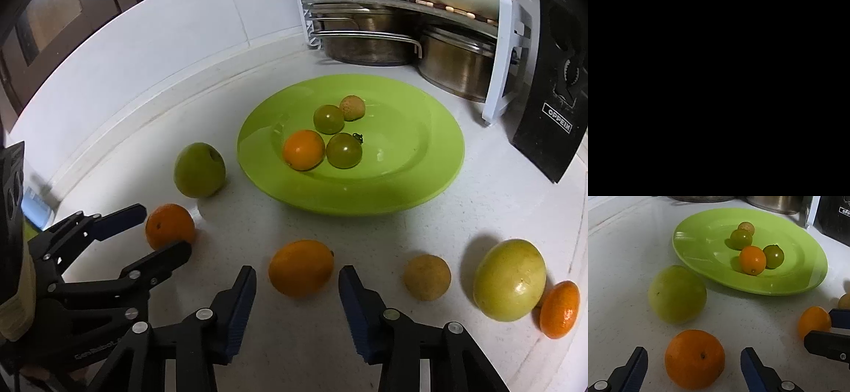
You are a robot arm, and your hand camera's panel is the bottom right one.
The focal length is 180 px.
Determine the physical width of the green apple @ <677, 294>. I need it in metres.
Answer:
0.047 m
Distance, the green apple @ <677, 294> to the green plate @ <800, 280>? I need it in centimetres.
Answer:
13.6 cm
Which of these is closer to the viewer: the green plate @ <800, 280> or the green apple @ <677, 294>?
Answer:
The green apple
